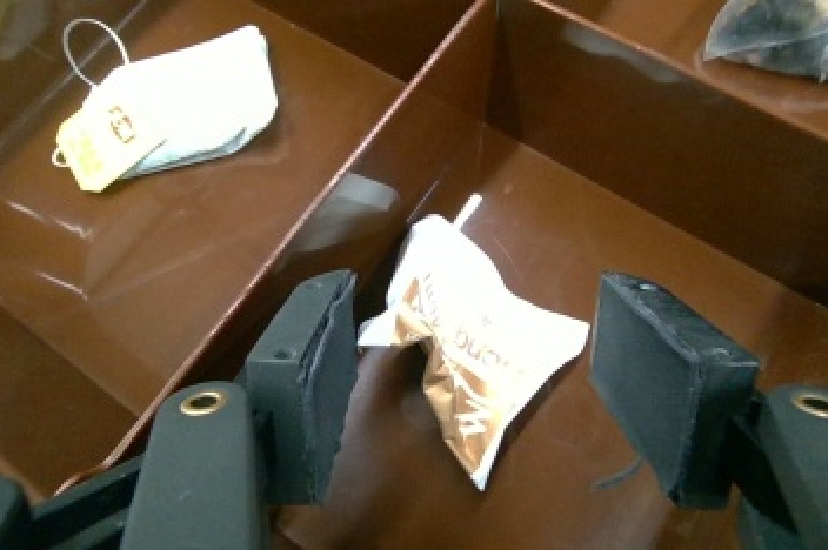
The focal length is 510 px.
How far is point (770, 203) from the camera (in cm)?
11.7
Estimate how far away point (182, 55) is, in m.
0.156
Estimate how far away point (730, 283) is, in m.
0.136
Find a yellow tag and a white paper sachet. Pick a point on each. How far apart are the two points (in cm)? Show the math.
Yellow tag: pixel (107, 137), depth ≈ 15.0 cm
White paper sachet: pixel (497, 341), depth ≈ 12.2 cm
Gap in the image plane ≈ 12.5 cm
Depth gap = 15.0 - 12.2 = 2.8 cm
Straight-line distance = √(gap in the image plane² + depth gap²) = √(12.5² + 2.8²) = 12.8 cm
